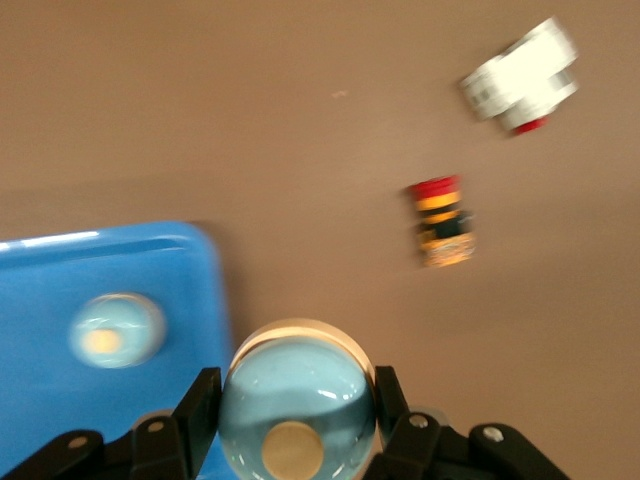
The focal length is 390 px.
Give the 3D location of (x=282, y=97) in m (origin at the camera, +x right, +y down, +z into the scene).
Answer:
(-0.036, -0.130, 0.350)

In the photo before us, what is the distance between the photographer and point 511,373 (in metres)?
0.384

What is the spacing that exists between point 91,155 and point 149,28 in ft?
0.401

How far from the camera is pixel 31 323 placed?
1.098ft

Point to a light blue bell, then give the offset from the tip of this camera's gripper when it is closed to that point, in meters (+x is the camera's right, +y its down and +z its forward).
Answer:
(296, 398), offset (0.002, -0.008, -0.036)

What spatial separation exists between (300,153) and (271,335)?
23.5cm

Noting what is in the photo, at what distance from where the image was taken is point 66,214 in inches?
13.24

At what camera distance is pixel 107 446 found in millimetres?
109

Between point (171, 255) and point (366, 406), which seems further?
point (171, 255)

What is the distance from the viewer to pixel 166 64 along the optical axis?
1.111 ft

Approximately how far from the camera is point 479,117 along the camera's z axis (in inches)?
14.50

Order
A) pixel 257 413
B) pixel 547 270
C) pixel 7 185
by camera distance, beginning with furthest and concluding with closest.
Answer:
1. pixel 547 270
2. pixel 7 185
3. pixel 257 413

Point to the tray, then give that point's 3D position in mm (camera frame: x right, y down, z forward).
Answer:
(180, 290), at (-127, 44, 346)

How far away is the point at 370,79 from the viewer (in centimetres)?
35.6

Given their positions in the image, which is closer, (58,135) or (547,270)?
(58,135)

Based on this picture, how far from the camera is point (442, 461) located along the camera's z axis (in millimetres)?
102

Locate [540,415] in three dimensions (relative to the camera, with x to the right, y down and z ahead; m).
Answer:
(0.221, 0.176, 0.389)

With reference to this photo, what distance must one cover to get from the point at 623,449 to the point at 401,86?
434mm

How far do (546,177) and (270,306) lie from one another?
0.970ft
